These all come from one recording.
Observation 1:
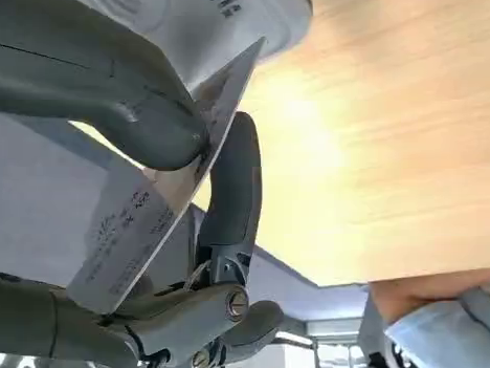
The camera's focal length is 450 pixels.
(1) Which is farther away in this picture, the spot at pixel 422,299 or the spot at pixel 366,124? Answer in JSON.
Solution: {"answer": "spot at pixel 422,299"}
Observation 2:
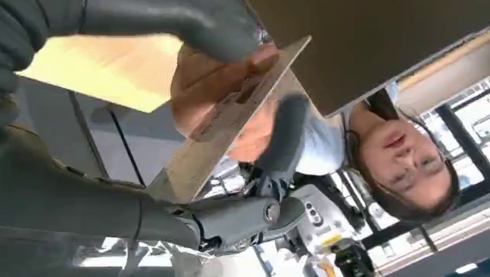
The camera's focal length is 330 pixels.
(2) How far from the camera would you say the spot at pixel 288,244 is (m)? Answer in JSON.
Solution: {"answer_m": 1.943}
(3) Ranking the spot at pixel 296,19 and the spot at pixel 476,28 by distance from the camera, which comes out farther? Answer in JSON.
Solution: {"answer": "spot at pixel 296,19"}
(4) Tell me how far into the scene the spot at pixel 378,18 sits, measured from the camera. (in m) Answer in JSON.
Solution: {"answer_m": 0.281}
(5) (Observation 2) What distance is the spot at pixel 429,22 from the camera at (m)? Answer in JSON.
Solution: {"answer_m": 0.261}
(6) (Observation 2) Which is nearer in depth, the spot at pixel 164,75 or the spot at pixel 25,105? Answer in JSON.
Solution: {"answer": "spot at pixel 164,75"}
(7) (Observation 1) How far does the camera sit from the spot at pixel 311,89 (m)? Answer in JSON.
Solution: {"answer_m": 0.217}
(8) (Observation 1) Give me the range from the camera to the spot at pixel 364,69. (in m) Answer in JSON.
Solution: {"answer_m": 0.208}
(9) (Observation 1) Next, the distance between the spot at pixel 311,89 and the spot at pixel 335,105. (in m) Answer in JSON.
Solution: {"answer_m": 0.020}
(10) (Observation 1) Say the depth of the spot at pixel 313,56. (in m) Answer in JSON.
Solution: {"answer_m": 0.197}
